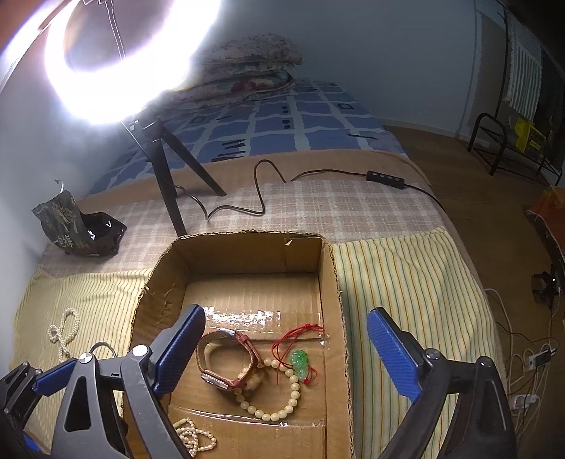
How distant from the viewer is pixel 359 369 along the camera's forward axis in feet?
0.566

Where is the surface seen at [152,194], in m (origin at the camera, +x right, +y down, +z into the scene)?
(-0.278, -0.109, 0.388)

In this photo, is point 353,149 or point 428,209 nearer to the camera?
point 428,209

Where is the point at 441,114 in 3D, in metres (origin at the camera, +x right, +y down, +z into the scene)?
(1.251, -1.047, 1.153)

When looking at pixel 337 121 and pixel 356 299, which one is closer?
pixel 356 299

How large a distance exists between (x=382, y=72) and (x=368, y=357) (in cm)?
164.2

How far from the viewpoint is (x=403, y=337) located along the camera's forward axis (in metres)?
0.079

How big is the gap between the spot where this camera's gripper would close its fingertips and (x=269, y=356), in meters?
0.090

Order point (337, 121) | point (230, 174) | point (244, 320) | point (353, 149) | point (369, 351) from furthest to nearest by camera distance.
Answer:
point (337, 121)
point (353, 149)
point (230, 174)
point (244, 320)
point (369, 351)

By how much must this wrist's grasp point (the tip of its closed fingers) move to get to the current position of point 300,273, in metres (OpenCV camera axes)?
(0.017, -0.006, 0.109)

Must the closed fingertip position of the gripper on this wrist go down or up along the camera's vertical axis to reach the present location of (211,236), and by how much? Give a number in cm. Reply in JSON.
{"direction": "up", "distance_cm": 4.6}

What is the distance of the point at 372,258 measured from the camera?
0.805ft

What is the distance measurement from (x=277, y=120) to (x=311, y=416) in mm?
718

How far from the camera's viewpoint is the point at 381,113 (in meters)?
1.272

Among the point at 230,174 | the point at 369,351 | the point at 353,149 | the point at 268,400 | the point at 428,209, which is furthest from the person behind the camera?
the point at 353,149

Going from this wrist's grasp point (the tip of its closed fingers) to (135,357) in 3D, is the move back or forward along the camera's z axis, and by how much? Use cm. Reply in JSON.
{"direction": "back", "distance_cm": 6.8}

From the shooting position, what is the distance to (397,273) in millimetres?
229

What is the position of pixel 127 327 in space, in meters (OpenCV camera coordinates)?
(-0.203, 0.106, 0.212)

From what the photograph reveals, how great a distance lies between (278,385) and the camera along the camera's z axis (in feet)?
0.554

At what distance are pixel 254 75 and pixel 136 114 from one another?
77.4 centimetres

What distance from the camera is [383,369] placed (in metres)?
0.168

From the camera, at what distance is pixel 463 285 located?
200mm

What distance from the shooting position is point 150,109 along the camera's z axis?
20.2 cm

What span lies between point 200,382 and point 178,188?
347 millimetres

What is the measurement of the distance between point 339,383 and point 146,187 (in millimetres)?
510

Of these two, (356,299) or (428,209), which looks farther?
(428,209)

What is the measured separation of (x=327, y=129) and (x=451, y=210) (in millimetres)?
698
